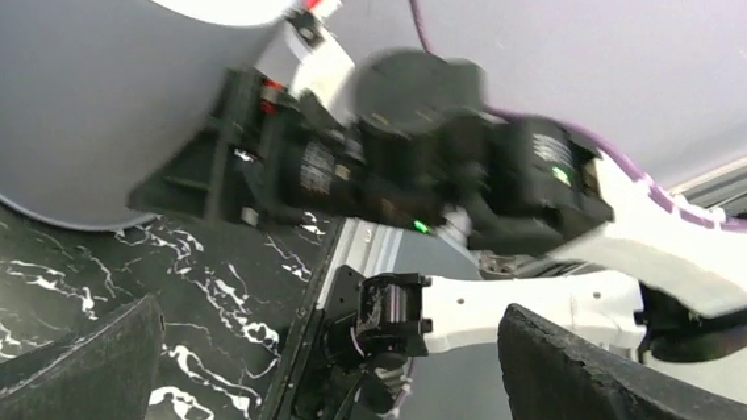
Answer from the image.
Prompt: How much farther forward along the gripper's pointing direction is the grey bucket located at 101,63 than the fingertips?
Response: 22.0 cm

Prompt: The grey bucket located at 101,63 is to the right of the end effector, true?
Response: No

